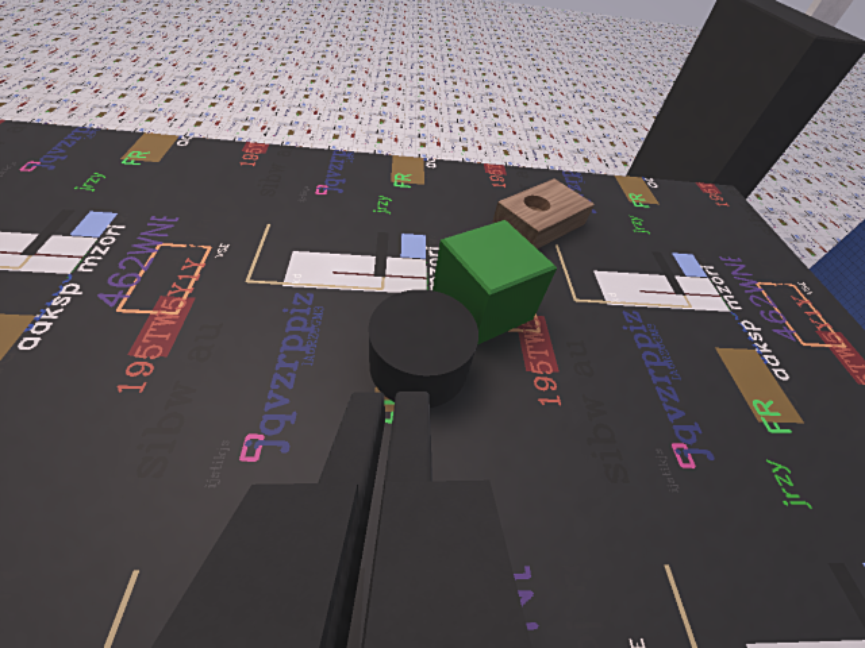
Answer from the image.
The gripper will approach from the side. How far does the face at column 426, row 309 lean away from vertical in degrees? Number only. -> 90
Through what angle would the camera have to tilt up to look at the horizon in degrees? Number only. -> 50
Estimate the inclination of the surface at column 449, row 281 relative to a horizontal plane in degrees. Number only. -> 90
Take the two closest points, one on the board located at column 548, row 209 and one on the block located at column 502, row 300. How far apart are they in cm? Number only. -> 4.3
